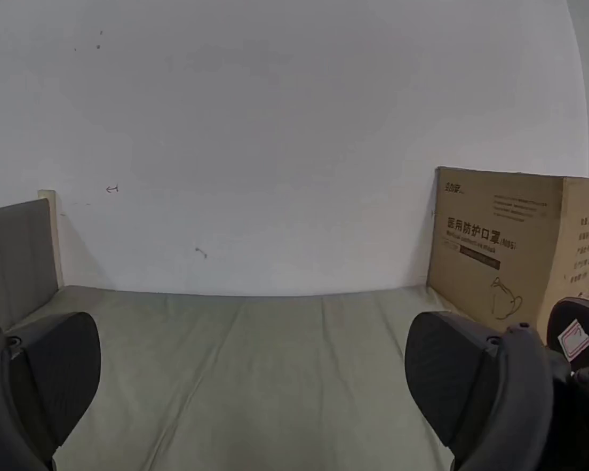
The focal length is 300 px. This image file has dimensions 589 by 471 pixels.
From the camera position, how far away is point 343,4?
920 millimetres

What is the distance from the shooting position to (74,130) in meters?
0.862

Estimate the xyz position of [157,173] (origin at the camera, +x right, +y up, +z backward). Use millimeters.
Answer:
(-476, 208, -962)

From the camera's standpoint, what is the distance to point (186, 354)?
2.375 feet

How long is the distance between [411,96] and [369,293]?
0.784m

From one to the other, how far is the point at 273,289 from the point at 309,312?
7.20 inches

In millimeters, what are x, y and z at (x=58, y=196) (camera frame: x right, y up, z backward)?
(-890, 112, -910)

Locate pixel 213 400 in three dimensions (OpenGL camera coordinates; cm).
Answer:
(-15.8, -35.9, -58.1)

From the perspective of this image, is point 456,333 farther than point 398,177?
No

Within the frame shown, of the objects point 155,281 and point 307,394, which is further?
point 155,281

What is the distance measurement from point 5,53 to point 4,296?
1021 mm

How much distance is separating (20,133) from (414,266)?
1.716m

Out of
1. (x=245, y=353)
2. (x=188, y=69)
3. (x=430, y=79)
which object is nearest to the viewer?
(x=245, y=353)

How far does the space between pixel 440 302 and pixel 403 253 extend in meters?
0.255

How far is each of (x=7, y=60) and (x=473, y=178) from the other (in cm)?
191.1

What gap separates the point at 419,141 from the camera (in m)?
1.107

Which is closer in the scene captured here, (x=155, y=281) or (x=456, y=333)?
(x=456, y=333)

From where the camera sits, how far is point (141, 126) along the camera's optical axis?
910 mm

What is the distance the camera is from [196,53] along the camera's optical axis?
0.880 m

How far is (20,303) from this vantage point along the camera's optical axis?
68.0cm

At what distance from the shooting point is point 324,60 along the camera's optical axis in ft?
3.168

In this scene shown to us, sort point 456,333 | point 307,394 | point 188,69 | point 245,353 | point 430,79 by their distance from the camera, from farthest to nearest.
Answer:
point 430,79
point 188,69
point 245,353
point 307,394
point 456,333

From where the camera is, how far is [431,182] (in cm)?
116.0
